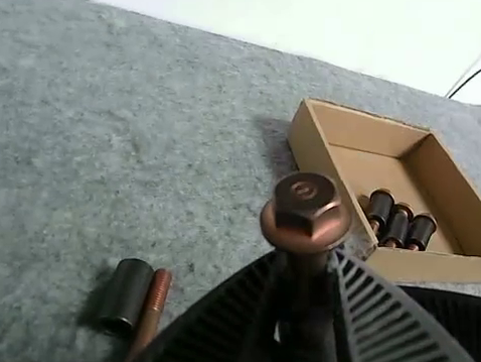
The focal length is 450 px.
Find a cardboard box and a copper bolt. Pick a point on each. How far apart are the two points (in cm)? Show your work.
Cardboard box: pixel (365, 150), depth ≈ 43.8 cm
Copper bolt: pixel (155, 300), depth ≈ 21.9 cm
Gap across the image ≈ 15.9 cm
Depth gap = 43.8 - 21.9 = 21.9 cm
Straight-line distance = sqrt(gap across the image^2 + depth gap^2) = sqrt(15.9^2 + 21.9^2) = 27.1 cm
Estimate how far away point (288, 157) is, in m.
0.375
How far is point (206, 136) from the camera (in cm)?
34.2
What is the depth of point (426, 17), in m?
0.579
